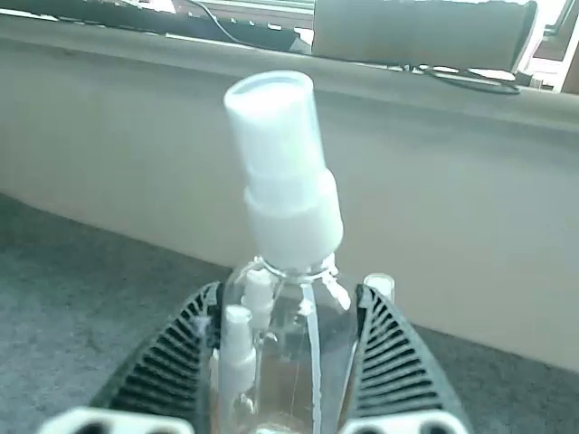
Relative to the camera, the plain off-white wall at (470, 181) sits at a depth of 397mm.
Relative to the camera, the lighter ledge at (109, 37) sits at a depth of 463mm.
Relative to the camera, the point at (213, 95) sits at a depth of 461mm.
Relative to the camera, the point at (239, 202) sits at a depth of 496mm.
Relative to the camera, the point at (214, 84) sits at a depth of 456mm.
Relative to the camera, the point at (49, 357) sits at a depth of 342mm.
